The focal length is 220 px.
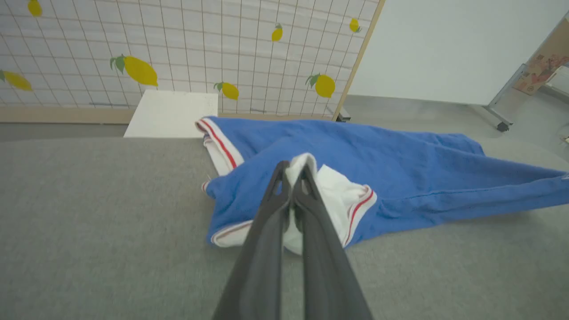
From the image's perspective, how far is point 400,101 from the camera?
45.14 inches

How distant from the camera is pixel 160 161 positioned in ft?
0.731

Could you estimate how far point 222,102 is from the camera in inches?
29.52

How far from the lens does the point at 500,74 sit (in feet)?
3.698

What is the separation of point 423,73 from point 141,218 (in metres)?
1.237

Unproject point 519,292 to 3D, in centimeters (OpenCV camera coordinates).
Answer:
(21.5, 12.8, 18.1)

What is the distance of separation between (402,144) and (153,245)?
290 mm

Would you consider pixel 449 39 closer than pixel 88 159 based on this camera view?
No

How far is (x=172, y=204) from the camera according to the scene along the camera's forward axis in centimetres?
18.6

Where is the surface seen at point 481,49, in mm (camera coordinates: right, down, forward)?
(939, -492, 983)

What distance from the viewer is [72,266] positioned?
0.457 ft

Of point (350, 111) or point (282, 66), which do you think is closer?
point (282, 66)

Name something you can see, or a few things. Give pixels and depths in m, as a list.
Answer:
- garment (399, 164): 0.267 m
- lemon-print grid screen (177, 44): 0.593 m
- wheeled stand (502, 124): 1.262 m
- white block (170, 114): 0.614 m

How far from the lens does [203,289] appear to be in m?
0.144

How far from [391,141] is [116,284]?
0.307m

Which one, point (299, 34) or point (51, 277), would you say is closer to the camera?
point (51, 277)

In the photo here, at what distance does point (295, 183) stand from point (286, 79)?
700 millimetres

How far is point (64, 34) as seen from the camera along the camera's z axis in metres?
0.516
